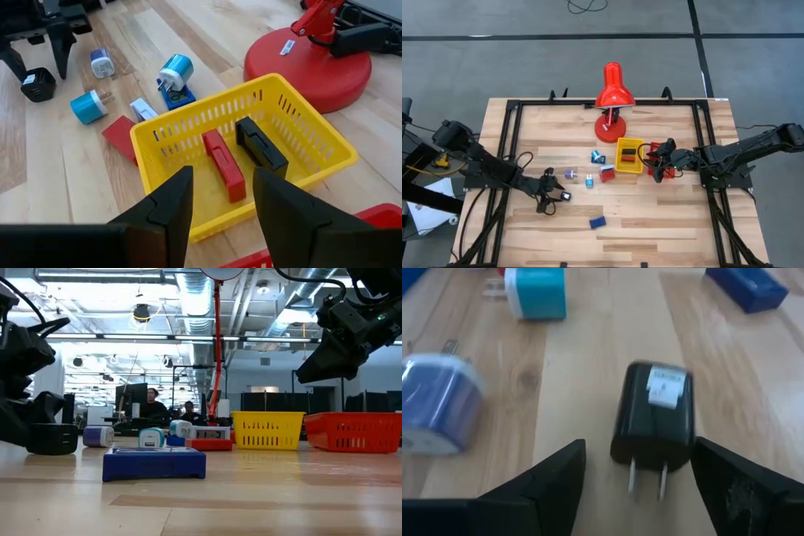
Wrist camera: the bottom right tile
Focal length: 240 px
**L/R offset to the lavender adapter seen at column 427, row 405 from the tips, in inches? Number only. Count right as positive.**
-3.3

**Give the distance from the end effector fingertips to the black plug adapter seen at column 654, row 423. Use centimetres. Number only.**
2.1

